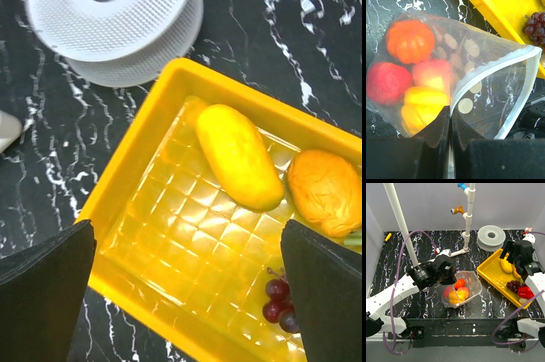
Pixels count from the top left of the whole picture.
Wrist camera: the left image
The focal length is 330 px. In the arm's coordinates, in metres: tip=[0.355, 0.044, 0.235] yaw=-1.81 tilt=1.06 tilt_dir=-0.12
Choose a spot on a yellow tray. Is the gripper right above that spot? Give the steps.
Yellow tray: pixel (172, 219)
Spot straight below the gripper: (223, 234)
Error right in the image ≈ -0.059 m
Error up in the image ≈ 0.017 m
Image right, in the arm's axes = (cos(yaw), sin(yaw)) = (cos(-1.81), sin(-1.81)) = (-0.237, -0.972)
Image up, in the arm's axes = (-sin(yaw), cos(yaw)) = (0.972, -0.237)
Move = error right × image right + error up × image up = -0.059 × (-0.237, -0.972) + 0.017 × (0.972, -0.237) = (0.031, 0.053) m
New position = tip + move = (0.355, 0.044) + (0.031, 0.053) = (0.386, 0.097) m
Length of the move = √(0.031² + 0.053²) = 0.061 m
Lined up (within 0.02 m)? 0.061 ≥ 0.02, so no
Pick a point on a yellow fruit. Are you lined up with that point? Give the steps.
Yellow fruit: pixel (238, 155)
Spot straight below the gripper: (223, 234)
Error right in the image ≈ 0.022 m
Error up in the image ≈ 0.074 m
Image right, in the arm's axes = (cos(yaw), sin(yaw)) = (cos(-1.81), sin(-1.81)) = (-0.237, -0.972)
Image up, in the arm's axes = (-sin(yaw), cos(yaw)) = (0.972, -0.237)
Move = error right × image right + error up × image up = 0.022 × (-0.237, -0.972) + 0.074 × (0.972, -0.237) = (0.067, -0.039) m
New position = tip + move = (0.355, 0.044) + (0.067, -0.039) = (0.422, 0.005) m
Length of the move = √(0.067² + (-0.039)²) = 0.078 m
Lined up (within 0.02 m)? 0.078 ≥ 0.02, so no
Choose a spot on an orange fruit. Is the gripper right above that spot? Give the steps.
Orange fruit: pixel (327, 190)
Spot straight below the gripper: (223, 234)
Error right in the image ≈ 0.100 m
Error up in the image ≈ 0.036 m
Image right, in the arm's axes = (cos(yaw), sin(yaw)) = (cos(-1.81), sin(-1.81)) = (-0.237, -0.972)
Image up, in the arm's axes = (-sin(yaw), cos(yaw)) = (0.972, -0.237)
Move = error right × image right + error up × image up = 0.100 × (-0.237, -0.972) + 0.036 × (0.972, -0.237) = (0.011, -0.106) m
New position = tip + move = (0.355, 0.044) + (0.011, -0.106) = (0.366, -0.062) m
Length of the move = √(0.011² + (-0.106)²) = 0.107 m
Lined up (within 0.02 m)? 0.107 ≥ 0.02, so no
